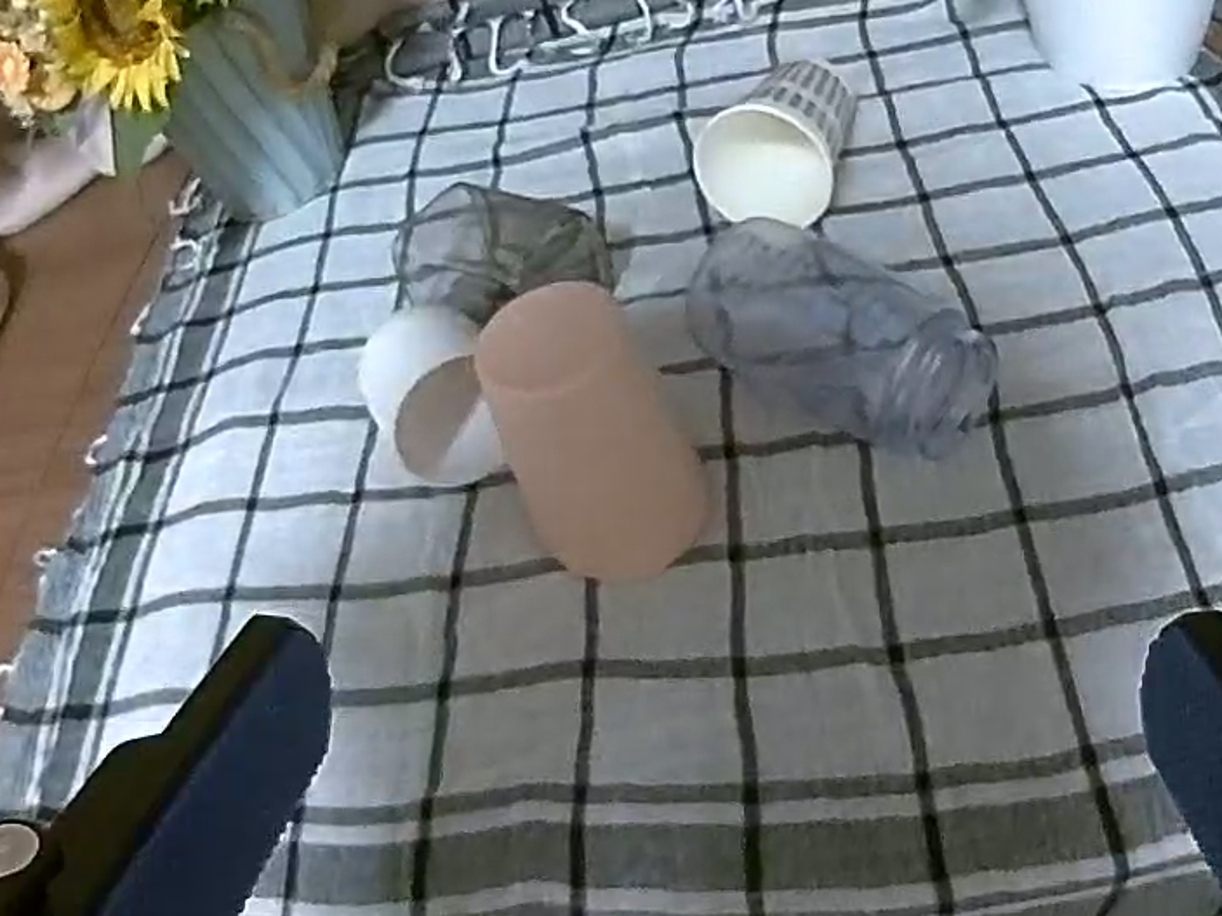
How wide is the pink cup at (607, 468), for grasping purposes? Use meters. 0.061
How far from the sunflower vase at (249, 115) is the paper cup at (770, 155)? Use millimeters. 331
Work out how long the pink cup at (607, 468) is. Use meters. 0.121
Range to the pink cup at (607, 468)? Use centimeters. 37.9
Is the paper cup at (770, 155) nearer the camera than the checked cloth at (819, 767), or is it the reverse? checked cloth
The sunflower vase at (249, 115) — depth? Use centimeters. 60.7
